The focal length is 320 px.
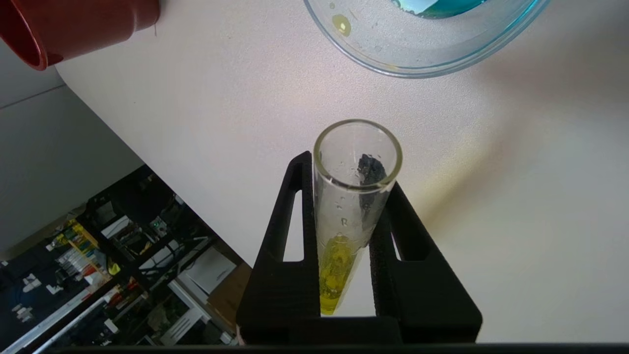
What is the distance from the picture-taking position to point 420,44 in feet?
0.488

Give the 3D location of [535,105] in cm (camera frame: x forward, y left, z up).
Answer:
(13.4, -9.5, 2.9)

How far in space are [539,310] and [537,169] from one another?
0.103m

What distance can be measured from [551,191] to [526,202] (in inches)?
0.52

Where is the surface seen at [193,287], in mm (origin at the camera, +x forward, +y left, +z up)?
(2520, 939, -900)

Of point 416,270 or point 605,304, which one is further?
point 605,304

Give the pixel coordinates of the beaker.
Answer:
(393, 69)

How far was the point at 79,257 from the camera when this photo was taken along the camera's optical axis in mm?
1879

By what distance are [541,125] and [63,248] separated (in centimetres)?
240.4

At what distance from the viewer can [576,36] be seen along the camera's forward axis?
11.4cm

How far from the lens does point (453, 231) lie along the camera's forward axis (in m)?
0.198

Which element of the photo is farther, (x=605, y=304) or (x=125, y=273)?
(x=125, y=273)

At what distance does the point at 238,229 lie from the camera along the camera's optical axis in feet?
1.323

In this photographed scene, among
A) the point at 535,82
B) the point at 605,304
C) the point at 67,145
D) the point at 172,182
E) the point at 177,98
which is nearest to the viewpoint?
the point at 535,82

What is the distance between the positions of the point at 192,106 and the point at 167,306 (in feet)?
9.526

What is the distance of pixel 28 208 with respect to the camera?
0.647 meters

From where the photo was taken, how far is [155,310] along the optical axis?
2656 millimetres

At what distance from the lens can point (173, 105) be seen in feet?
1.066
